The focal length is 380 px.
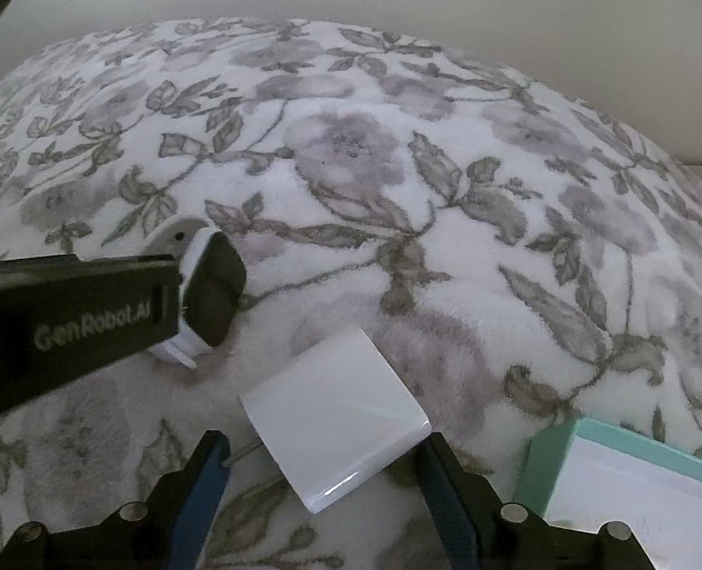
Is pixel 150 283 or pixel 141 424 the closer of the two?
pixel 150 283

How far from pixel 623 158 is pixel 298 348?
0.882ft

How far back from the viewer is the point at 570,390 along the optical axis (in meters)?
0.128

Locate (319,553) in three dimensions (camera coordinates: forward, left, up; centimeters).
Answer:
(9.8, 0.8, -8.4)

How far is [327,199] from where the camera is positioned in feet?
0.572

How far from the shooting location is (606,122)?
24.7cm

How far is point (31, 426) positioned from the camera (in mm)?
111

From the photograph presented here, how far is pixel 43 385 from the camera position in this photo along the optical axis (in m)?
0.044

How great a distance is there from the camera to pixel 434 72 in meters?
0.256

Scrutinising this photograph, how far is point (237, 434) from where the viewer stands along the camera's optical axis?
11.8cm

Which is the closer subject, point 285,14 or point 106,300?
point 106,300

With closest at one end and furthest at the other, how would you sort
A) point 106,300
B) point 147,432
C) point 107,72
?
point 106,300, point 147,432, point 107,72

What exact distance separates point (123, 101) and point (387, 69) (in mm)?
208

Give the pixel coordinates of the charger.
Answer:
[338, 427]

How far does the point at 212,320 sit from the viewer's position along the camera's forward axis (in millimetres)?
125

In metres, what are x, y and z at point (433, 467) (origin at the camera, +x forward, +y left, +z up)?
(0.095, -0.024, -0.049)

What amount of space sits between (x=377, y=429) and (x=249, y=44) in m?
0.336

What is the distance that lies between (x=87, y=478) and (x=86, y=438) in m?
0.016
